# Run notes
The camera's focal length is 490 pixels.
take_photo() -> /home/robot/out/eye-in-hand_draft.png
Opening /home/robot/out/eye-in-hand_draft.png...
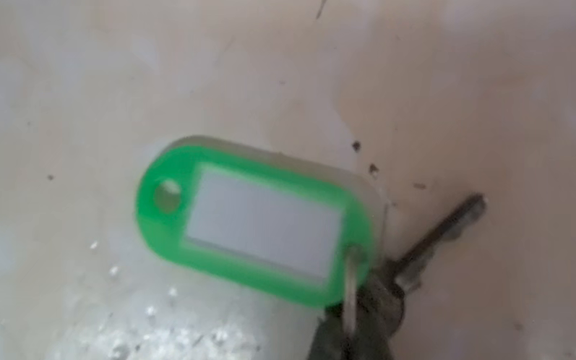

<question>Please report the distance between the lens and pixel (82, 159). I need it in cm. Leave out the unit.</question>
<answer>11.0</answer>
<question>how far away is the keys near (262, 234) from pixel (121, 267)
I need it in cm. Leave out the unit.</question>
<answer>3.1</answer>
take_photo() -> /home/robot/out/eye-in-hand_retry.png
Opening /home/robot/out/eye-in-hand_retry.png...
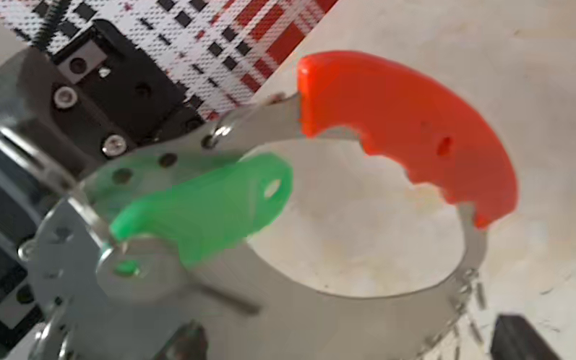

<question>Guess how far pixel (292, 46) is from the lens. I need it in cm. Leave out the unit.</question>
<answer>81.7</answer>
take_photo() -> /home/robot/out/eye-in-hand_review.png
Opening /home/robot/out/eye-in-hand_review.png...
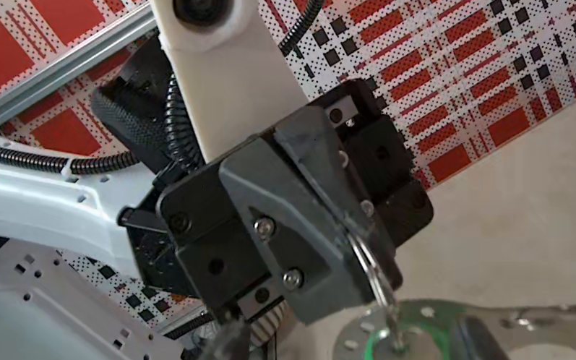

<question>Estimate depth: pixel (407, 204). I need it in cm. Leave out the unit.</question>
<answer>21.3</answer>
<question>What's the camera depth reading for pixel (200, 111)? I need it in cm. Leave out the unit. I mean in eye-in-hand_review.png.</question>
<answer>20.3</answer>
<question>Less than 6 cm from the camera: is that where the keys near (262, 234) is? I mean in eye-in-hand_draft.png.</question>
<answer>Nope.</answer>
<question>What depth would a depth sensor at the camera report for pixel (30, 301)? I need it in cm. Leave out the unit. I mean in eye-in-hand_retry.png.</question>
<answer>18.6</answer>
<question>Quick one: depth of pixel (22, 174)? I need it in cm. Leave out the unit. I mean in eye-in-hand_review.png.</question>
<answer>39.6</answer>
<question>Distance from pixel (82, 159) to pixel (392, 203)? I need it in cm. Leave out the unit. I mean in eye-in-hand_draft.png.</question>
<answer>6.6</answer>
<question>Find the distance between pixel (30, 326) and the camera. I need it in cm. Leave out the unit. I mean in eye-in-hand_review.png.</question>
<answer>46.6</answer>
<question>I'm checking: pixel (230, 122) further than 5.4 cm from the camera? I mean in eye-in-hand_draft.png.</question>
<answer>Yep.</answer>
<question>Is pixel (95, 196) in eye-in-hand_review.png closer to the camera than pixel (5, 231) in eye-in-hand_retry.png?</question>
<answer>Nope.</answer>
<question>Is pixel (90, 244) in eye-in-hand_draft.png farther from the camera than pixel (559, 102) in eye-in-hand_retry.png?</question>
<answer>Nope.</answer>
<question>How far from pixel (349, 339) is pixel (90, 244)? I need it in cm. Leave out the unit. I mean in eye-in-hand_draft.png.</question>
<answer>5.8</answer>
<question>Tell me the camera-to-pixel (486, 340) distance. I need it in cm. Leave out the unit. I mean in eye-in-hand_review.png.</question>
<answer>8.7</answer>
